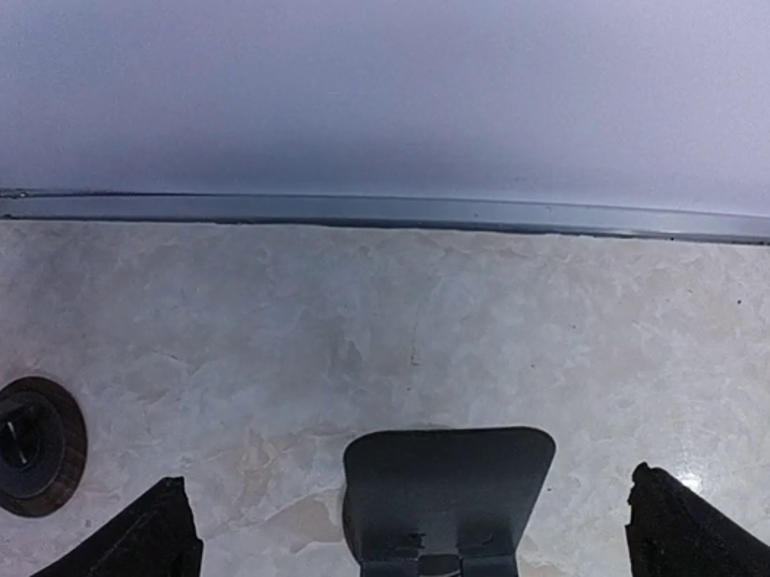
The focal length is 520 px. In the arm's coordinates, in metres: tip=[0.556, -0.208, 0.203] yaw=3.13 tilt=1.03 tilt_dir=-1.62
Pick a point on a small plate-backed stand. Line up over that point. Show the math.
Small plate-backed stand: pixel (438, 504)
Where the gripper would land: (398, 529)
Gap right in the picture ≈ 0.014 m
Gap up in the picture ≈ 0.007 m
Picture right, in the arm's axes = (cos(yaw), sin(yaw)) = (cos(3.13), sin(3.13)) = (-1.000, 0.012)
Picture up, in the arm's axes = (-sin(yaw), cos(yaw)) = (-0.012, -1.000)
Move = gap right × picture right + gap up × picture up = 0.014 × (-1.000, 0.012) + 0.007 × (-0.012, -1.000) = (-0.014, -0.007) m
New position = tip + move = (0.556, -0.208) + (-0.014, -0.007) = (0.542, -0.215) m
Length of the move = √((-0.014)² + (-0.007)²) = 0.016 m
Already lined up (within 0.02 m)? 0.016 < 0.02, so yes
